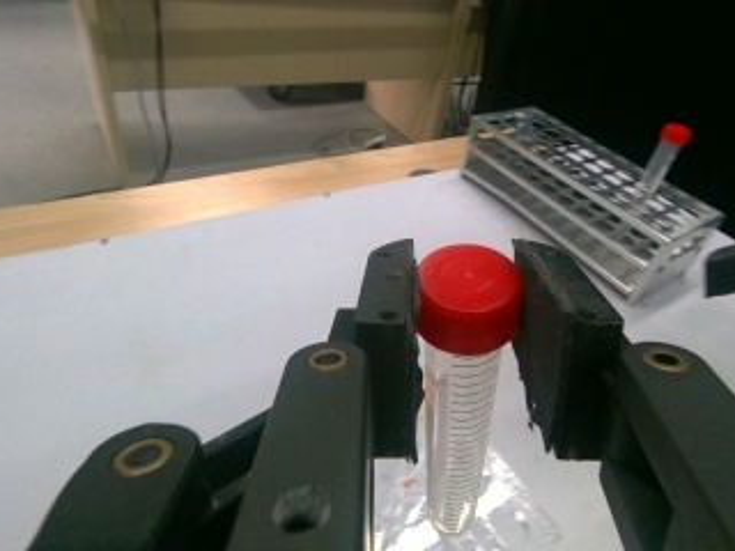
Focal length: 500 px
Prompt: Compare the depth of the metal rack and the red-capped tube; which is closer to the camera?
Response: red-capped tube

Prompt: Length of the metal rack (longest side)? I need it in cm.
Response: 24.8

